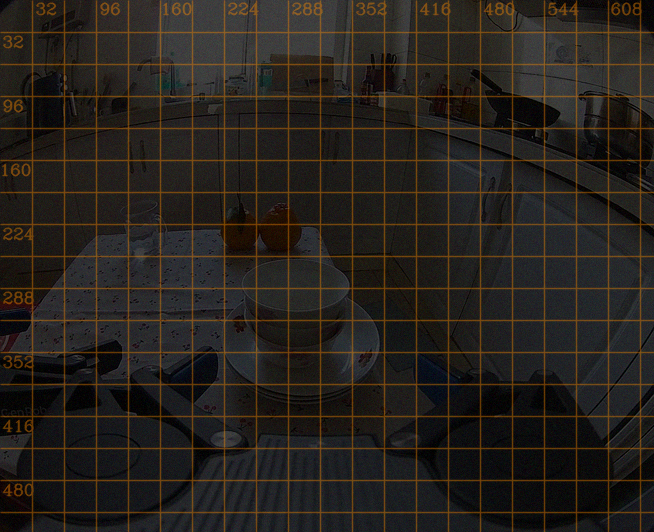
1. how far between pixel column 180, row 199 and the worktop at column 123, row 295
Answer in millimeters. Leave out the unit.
912
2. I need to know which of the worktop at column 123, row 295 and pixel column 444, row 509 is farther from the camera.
worktop at column 123, row 295
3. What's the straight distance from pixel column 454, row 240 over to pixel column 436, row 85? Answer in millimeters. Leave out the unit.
937
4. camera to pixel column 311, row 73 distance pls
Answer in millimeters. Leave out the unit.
1370
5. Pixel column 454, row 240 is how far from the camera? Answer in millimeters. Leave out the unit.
1005
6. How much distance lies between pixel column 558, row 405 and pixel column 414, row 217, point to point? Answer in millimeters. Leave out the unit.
1334
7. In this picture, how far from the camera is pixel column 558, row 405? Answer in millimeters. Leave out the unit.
60
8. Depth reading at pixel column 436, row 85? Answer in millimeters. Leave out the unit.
1271
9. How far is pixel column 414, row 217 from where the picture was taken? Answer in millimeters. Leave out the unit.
1301
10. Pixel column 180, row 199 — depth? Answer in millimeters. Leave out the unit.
1219
